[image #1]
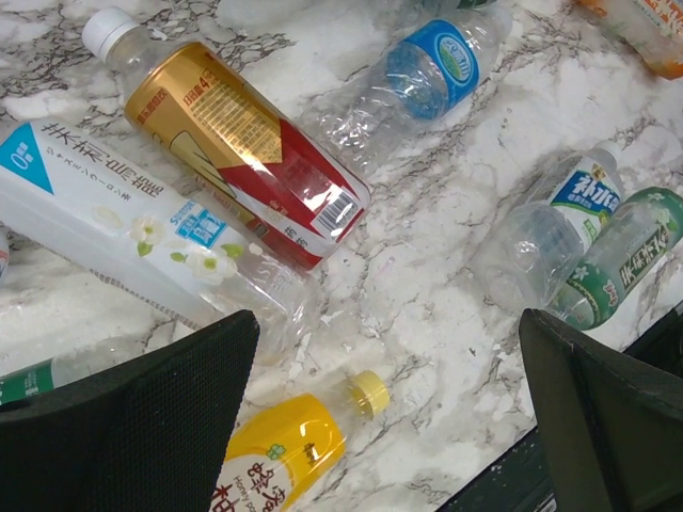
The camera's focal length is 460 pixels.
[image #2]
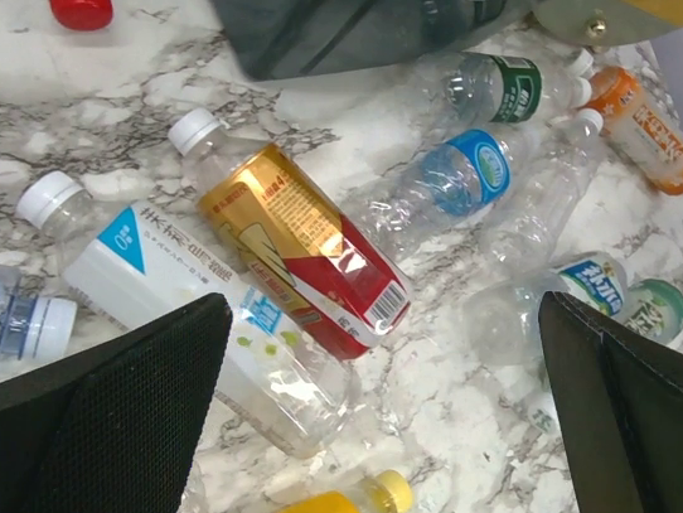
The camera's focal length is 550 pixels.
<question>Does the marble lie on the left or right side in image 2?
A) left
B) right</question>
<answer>A</answer>
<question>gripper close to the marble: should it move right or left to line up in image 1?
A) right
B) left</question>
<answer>A</answer>
